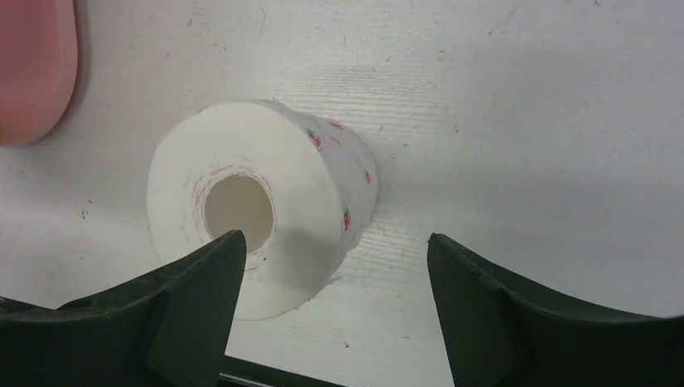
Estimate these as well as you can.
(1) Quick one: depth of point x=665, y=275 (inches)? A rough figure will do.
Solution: The camera is 9 in from point x=665, y=275.
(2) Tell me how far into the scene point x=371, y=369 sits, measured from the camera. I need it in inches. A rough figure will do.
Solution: 12 in.
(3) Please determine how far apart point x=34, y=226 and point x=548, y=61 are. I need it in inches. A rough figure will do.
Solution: ~19 in
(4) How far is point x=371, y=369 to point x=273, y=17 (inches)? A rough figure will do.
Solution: That's roughly 12 in.
